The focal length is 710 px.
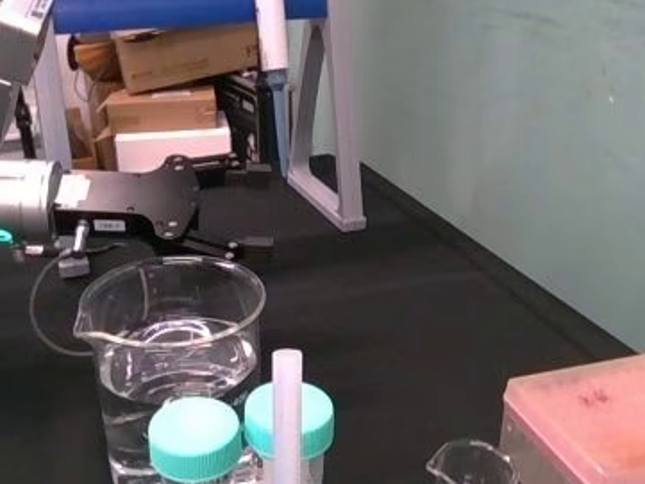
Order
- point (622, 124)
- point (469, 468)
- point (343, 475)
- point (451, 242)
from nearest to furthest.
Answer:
1. point (469, 468)
2. point (343, 475)
3. point (451, 242)
4. point (622, 124)

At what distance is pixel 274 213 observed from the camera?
771 mm

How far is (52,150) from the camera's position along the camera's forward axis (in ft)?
1.944

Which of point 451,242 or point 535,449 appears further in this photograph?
point 451,242

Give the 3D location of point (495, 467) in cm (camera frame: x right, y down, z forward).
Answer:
(8.6, 11.3, 36.1)

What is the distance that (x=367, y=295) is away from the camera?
60.9 centimetres

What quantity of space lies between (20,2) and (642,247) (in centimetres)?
76.7

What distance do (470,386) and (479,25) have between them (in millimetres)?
767

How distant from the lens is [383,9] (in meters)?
1.392

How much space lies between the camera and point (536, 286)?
0.629m

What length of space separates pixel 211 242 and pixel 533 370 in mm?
245

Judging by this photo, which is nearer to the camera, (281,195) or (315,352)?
(315,352)

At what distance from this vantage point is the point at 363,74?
4.966 feet

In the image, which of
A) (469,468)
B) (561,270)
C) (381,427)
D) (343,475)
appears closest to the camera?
(469,468)

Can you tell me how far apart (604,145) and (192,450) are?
0.810 meters

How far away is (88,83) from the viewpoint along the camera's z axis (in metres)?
2.341

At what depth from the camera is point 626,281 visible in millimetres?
924

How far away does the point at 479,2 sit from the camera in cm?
110.5

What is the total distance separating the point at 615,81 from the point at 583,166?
0.121 meters

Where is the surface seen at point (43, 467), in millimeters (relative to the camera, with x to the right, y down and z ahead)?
(-166, 135, 402)

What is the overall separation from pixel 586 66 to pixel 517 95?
14.4 centimetres

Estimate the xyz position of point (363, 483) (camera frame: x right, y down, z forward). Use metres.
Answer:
(0.023, 0.139, 0.406)

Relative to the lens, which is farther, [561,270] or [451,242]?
[561,270]
